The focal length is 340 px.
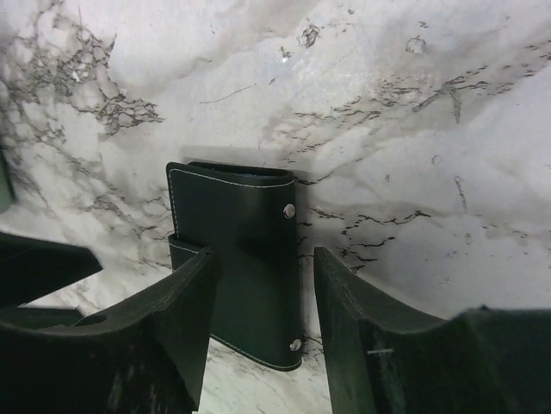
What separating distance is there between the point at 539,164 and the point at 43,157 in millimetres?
350

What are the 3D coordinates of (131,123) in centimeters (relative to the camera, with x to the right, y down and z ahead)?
(-9.3, -5.4, 21.2)

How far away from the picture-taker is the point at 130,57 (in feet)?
0.642

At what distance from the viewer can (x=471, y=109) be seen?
0.361ft

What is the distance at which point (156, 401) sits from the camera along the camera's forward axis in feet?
0.245

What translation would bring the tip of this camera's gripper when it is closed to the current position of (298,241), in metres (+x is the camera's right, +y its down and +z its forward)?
(0.016, -0.004, 0.016)

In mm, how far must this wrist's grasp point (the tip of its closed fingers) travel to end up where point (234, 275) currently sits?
31

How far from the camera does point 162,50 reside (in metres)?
0.180

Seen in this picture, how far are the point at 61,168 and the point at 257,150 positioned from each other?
0.211 m

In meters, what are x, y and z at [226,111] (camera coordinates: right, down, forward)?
(-0.025, -0.048, 0.167)

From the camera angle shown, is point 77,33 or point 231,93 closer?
point 231,93

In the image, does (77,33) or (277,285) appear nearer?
(277,285)

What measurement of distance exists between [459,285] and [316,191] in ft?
0.224

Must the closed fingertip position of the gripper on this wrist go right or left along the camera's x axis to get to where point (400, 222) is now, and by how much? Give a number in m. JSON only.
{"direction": "right", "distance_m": 0.055}

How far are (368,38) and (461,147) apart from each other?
5.1 centimetres

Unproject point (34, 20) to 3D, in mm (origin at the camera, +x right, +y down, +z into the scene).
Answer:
(-177, -137, 242)

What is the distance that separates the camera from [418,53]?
11.4cm

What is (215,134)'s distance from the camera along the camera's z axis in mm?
175

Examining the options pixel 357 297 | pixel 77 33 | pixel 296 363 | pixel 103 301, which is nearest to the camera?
pixel 357 297

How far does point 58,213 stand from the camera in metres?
0.311

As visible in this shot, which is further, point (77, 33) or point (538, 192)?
point (77, 33)

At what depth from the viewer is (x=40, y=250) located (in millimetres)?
178

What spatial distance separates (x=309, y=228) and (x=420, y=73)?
79 mm

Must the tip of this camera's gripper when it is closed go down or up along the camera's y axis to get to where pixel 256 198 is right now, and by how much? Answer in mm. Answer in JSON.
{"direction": "up", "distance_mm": 24}

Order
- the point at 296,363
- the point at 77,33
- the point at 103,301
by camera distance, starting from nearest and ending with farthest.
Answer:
the point at 296,363, the point at 77,33, the point at 103,301

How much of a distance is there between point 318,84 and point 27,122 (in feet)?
0.943

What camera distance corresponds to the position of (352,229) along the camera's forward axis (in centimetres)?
14.7
